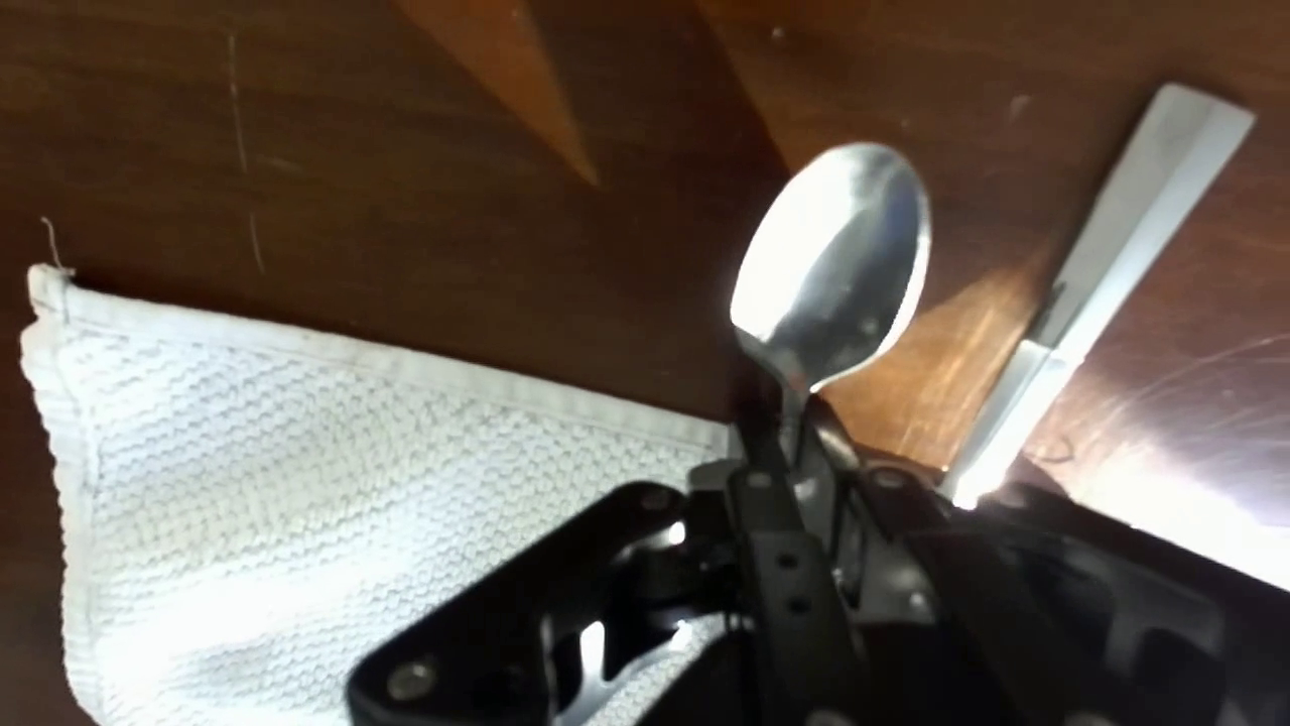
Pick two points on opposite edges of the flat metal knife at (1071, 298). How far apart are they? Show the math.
Physical span ≈ 9.3 cm
Opposite edges: (945, 480), (1213, 96)
Apparent span = sqrt((1213 - 945)^2 + (480 - 96)^2) = 468 px
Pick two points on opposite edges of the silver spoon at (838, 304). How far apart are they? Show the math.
Physical span ≈ 3.4 cm
Opposite edges: (755, 235), (889, 347)
Apparent span = sqrt((889 - 755)^2 + (347 - 235)^2) = 175 px
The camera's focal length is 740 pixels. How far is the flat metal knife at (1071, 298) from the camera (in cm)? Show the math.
Depth = focal length * physical span / apparent span = 740 * 9.3 / 468 = 14.7 cm
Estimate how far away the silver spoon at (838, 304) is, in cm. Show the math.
Depth = focal length * physical span / apparent span = 740 * 3.4 / 175 = 14.4 cm
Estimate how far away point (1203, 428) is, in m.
0.168
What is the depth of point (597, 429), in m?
0.173
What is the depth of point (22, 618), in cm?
22.6
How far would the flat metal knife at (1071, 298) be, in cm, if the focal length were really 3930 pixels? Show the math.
Depth = focal length * physical span / apparent span = 3930 * 9.3 / 468 = 78.1 cm
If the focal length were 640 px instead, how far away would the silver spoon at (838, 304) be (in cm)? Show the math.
Depth = focal length * physical span / apparent span = 640 * 3.4 / 175 = 12.4 cm
